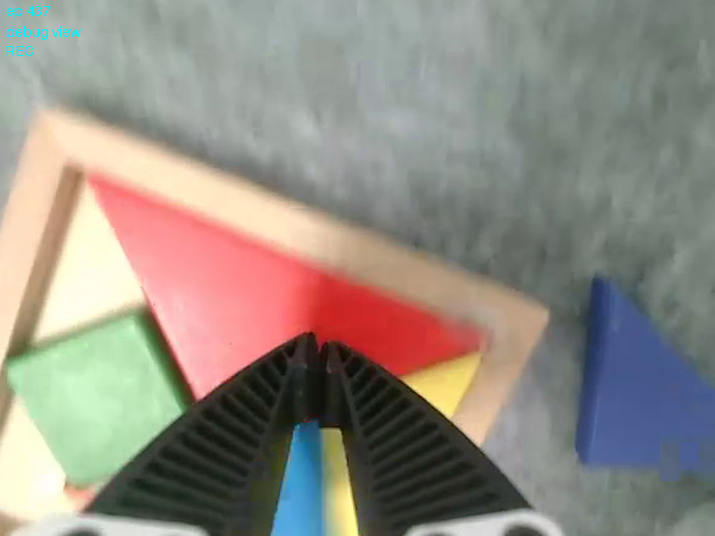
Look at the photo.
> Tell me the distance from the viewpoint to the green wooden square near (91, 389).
12.8 cm.
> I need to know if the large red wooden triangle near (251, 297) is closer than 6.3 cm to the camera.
Nope.
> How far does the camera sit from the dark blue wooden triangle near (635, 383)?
12.7 cm.
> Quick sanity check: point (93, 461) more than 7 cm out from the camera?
Yep.
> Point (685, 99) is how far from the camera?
12.1 cm.
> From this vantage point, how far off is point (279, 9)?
11.9 cm.
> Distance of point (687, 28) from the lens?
11.8 cm.
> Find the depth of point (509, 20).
11.9 cm.
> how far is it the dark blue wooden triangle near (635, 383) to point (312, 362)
7.5 cm.
